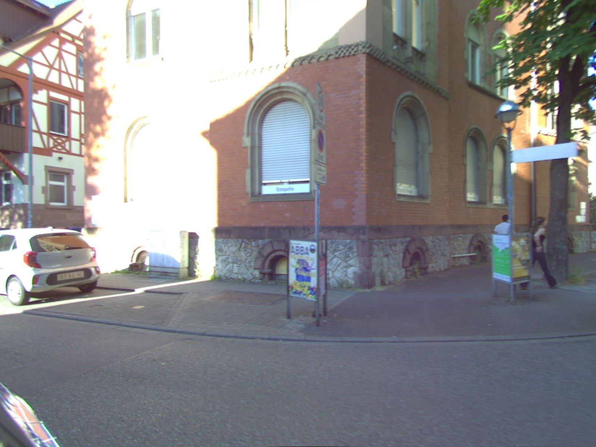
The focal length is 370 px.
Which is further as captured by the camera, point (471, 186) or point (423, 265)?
point (471, 186)

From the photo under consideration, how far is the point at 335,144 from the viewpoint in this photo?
8436 mm

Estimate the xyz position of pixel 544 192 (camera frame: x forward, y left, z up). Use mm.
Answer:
(15115, -10326, 1256)

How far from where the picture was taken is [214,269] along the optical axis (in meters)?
9.79

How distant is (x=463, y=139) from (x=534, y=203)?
18.1 feet

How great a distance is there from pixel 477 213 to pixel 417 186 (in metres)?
3.77

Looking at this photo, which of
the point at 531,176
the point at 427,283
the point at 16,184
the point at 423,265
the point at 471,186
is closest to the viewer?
the point at 427,283

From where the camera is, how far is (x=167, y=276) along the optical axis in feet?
33.3

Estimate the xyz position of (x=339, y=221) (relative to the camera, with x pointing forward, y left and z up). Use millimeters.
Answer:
(8233, -927, 53)

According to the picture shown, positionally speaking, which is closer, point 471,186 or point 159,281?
point 159,281

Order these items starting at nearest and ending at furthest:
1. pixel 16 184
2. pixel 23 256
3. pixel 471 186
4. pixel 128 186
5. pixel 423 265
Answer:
pixel 23 256
pixel 423 265
pixel 128 186
pixel 471 186
pixel 16 184

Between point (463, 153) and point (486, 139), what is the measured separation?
1770 mm

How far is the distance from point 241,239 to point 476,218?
27.1ft

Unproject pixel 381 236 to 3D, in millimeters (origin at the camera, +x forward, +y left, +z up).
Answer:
(8327, -1898, -283)

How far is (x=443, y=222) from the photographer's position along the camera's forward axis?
10.8 metres

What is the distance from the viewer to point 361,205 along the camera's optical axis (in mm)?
8171

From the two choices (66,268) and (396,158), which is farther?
(396,158)

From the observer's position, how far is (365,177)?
8114mm

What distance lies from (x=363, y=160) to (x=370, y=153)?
228 millimetres

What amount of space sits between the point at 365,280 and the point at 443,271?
3.65 meters

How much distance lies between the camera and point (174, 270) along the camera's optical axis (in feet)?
32.7

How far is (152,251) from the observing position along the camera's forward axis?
33.7ft

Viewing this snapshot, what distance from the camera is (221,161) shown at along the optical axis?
980cm
